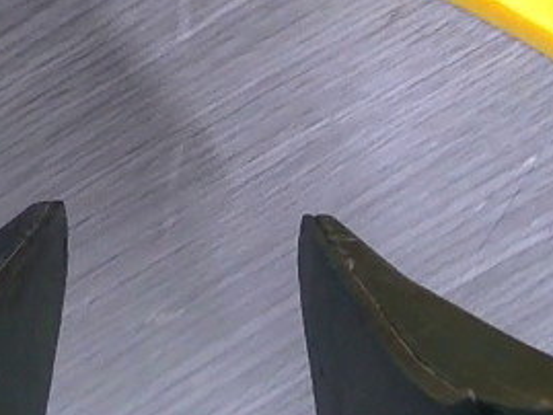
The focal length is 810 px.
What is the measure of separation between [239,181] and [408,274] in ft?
0.165

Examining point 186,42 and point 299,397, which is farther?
point 299,397

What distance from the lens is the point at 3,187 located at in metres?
0.181

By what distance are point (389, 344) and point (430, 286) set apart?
12.6 centimetres

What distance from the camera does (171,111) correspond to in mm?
184

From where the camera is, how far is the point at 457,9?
0.629 feet

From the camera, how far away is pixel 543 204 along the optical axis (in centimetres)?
21.2

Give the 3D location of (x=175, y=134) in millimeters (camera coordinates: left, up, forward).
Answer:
(24, 17, 186)

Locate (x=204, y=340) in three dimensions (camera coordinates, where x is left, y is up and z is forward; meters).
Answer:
(0.018, -0.033, 0.203)

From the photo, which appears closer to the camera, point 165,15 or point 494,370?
point 494,370

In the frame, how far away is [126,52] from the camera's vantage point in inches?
6.99

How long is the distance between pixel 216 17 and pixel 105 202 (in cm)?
5.0

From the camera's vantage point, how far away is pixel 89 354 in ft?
0.648

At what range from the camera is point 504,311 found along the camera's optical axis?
0.717 ft

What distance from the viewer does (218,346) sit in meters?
0.204

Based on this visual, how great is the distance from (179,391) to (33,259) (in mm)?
94

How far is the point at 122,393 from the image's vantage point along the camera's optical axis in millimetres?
202

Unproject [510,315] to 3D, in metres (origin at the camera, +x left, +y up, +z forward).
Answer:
(-0.060, -0.028, 0.219)

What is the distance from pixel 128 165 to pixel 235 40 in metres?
0.038

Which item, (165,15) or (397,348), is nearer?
(397,348)

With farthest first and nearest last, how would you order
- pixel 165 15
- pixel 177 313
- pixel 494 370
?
pixel 177 313 → pixel 165 15 → pixel 494 370

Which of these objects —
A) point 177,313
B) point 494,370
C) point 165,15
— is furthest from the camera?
point 177,313

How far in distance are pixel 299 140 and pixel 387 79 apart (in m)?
0.026
